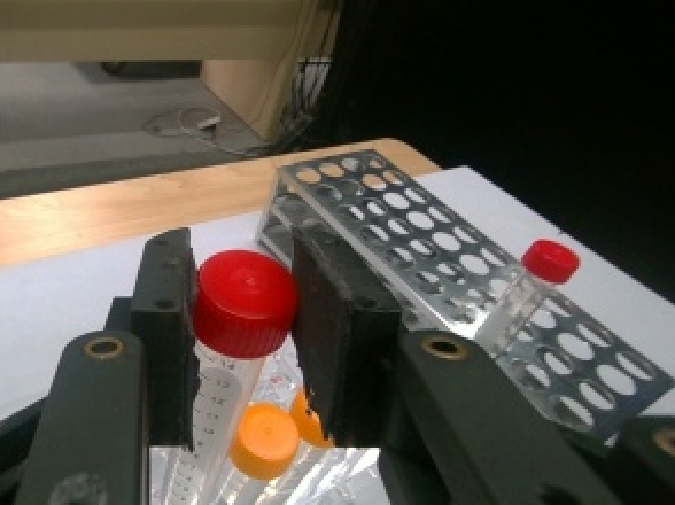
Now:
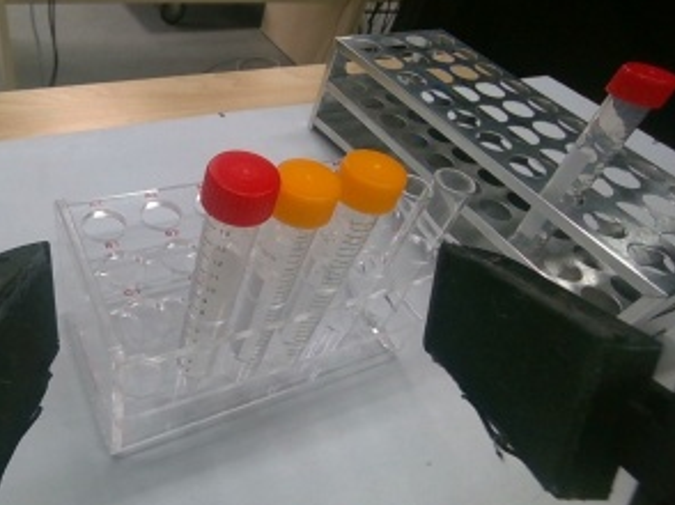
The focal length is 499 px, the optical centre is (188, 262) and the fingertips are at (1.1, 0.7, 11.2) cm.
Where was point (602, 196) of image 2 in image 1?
[525, 342]
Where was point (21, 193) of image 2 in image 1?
out of view
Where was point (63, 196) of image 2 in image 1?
[16, 345]
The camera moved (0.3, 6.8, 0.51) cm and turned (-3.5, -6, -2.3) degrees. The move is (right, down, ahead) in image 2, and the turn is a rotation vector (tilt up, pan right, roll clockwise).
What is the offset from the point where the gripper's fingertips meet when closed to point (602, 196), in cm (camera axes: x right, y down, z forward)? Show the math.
Match in image 1: (525, 342)
Lens distortion: small
Without the rotation = (525, 342) rotated by (3.5, 6, 2.3) degrees = (600, 332)
Shift in y = 332 - 196 = 136 px
Pixels from centre = 332 - 262 = 70 px
Depth = (focal length × move down - pixels from centre × move ahead) / shift = (499 × 6.8 - 70 × 0.51) / 136 = (3393.2 - 35.7) / 136 = 3357.5 / 136 = 24.7 cm
Right of the camera ≈ 20.8 cm
Down from the camera ≈ -3.3 cm
Offset = (right, down, depth) - fingertips = (20.8, -3.3, 24.7) - (1.1, 0.7, 11.2) = (19.7, -4.0, 13.5) cm
Between the fingers? no
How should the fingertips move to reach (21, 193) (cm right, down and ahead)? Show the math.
Match in image 1: out of view, so can't triangulate
Estimated depth ≈ 30.5 cm
Right of the camera = (x - centre x) × depth / focal length = (21 - 188) × 30.5 / 499 = -10.2 cm
Down from the camera = (y - centre y) × depth / focal length = (193 - 262) × 30.5 / 499 = -4.2 cm
Offset = (right, down, depth) - fingertips = (-10.2, -4.2, 30.5) - (1.1, 0.7, 11.2) = (-11.3, -4.9, 19.3) cm
Between the fingers? no
